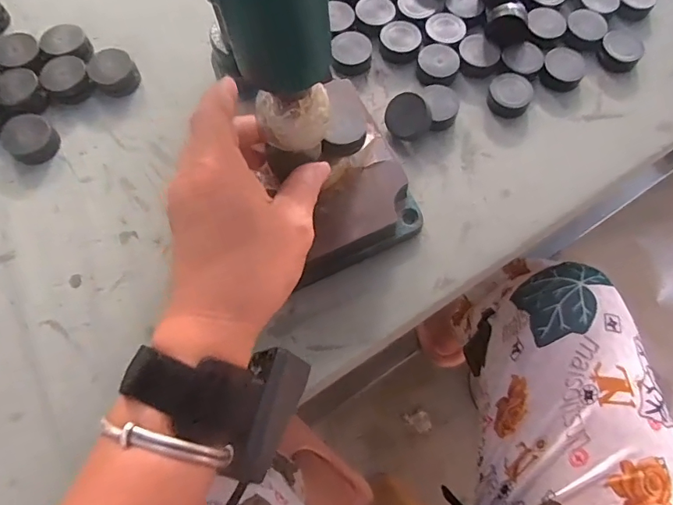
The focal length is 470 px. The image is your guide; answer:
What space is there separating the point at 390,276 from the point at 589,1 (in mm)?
302

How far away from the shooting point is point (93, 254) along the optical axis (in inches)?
12.76

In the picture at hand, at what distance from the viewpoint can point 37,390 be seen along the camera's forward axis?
29.0 centimetres

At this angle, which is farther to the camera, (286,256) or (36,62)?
(36,62)

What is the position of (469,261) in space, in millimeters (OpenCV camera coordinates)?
(93, 7, 316)

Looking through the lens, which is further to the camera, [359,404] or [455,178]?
[359,404]

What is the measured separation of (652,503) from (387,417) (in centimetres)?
65.2

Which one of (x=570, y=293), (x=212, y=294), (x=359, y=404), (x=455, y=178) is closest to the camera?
(x=212, y=294)

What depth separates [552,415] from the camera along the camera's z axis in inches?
13.99

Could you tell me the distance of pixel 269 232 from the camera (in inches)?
9.00

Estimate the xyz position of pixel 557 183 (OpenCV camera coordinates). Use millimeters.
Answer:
(166, -52, 338)

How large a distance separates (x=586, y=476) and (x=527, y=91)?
0.969ft

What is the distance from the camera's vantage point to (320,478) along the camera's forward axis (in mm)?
681

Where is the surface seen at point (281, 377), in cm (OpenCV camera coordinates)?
(-3.0, 7.0, 26.2)

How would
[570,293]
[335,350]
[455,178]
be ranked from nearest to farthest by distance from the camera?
[335,350], [455,178], [570,293]

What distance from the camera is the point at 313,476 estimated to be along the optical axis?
0.674 meters

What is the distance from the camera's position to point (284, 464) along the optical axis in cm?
50.2

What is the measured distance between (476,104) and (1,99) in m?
0.353

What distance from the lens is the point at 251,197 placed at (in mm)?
226

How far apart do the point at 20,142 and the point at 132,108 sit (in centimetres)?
7.8

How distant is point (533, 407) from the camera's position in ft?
1.203

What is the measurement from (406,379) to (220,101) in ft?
2.745
